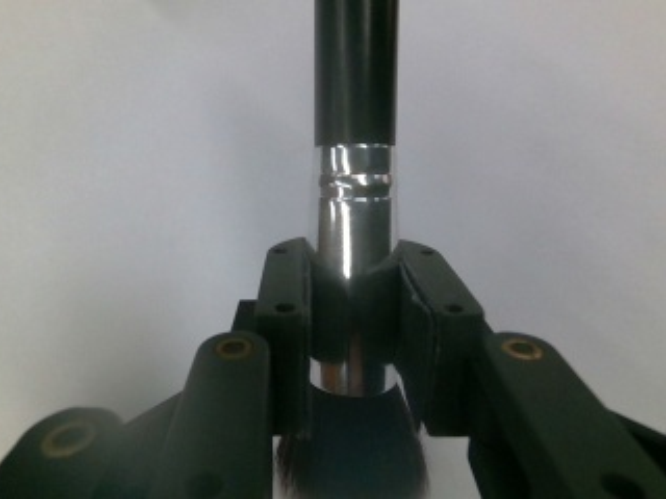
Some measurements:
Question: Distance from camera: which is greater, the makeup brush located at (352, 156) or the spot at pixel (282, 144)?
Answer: The spot at pixel (282, 144)

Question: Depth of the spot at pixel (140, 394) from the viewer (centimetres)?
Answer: About 14.9 cm

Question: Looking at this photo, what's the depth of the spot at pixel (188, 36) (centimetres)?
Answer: About 20.4 cm

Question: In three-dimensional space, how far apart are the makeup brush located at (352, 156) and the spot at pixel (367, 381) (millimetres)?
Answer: About 43 mm

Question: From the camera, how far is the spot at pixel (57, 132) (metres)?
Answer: About 0.184 m

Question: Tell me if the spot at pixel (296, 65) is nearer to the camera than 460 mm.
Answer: Yes

